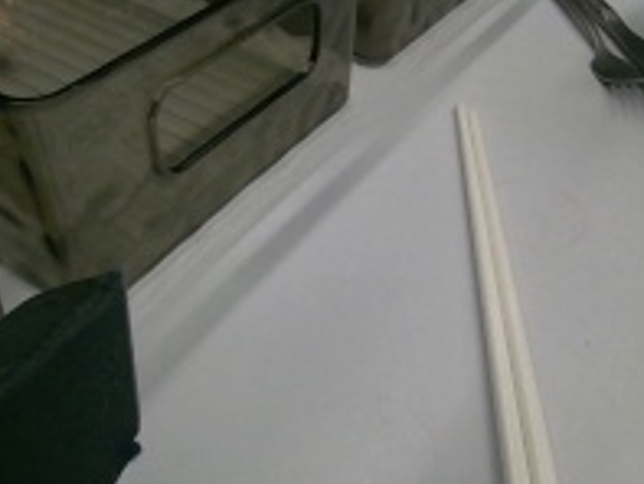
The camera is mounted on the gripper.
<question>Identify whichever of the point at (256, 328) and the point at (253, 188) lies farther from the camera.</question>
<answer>the point at (253, 188)</answer>
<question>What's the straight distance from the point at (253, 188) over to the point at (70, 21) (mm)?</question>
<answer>about 143mm</answer>
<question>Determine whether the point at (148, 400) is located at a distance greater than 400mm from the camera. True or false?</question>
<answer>false</answer>
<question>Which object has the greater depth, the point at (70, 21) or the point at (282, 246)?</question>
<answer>the point at (70, 21)</answer>
